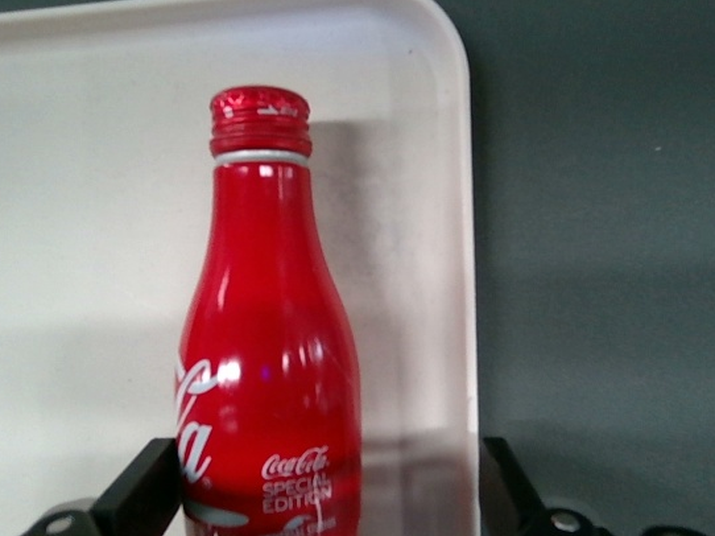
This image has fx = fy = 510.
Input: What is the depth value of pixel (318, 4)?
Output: 17.0 cm.
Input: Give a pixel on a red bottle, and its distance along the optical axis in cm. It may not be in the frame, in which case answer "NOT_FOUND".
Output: (268, 392), 12.6 cm
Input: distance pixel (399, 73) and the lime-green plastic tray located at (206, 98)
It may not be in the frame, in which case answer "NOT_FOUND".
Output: NOT_FOUND
